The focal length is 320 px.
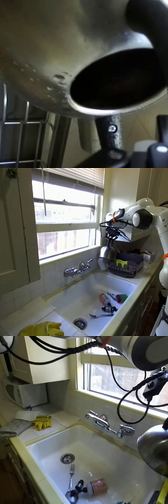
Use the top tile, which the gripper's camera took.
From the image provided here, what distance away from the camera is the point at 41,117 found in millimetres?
512

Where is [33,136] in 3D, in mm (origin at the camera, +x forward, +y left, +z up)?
(528, 83, -88)

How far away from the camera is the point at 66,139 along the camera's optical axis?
17.86 inches

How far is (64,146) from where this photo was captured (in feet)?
1.510

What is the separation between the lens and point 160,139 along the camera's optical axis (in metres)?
0.141

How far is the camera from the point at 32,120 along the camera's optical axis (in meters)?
0.512

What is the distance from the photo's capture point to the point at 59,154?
0.471m

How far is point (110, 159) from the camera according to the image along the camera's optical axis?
4.58 inches

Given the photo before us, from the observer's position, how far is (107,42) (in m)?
0.158

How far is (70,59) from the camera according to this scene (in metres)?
0.162
